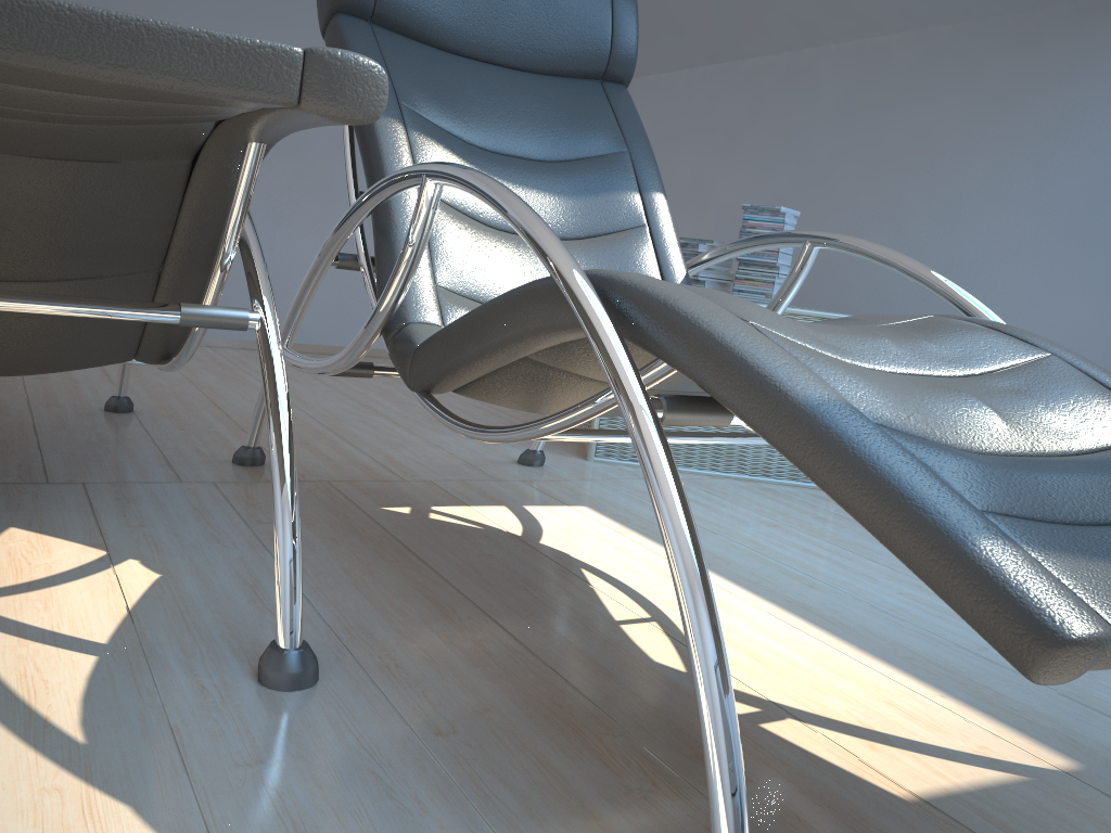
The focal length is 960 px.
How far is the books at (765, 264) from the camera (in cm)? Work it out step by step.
Edge pixels: (773, 205), (761, 305)
Real span ≈ 30.7 cm
Span in the image = √((773 - 761)² + (305 - 205)²) = 101 px
Distance from the camera = focal length × real span / span in the image = 960 × 30.7 / 101 = 291.8 cm
